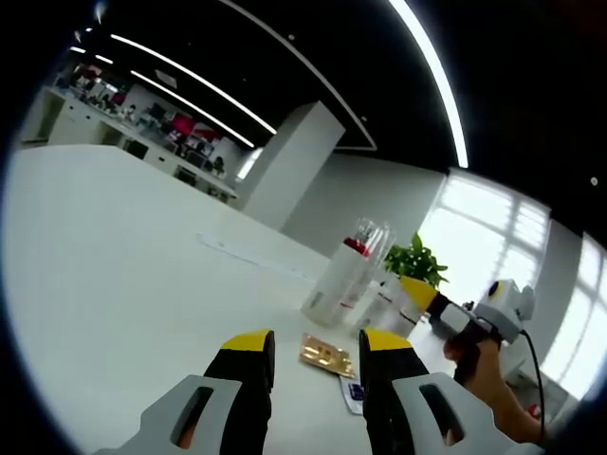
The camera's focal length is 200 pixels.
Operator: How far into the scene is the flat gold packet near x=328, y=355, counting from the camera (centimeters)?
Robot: 20.2
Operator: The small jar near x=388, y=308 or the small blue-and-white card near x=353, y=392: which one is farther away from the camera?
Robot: small jar
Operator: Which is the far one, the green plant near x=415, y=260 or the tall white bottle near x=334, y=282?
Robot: green plant
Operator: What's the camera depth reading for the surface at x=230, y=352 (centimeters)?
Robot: 7.7
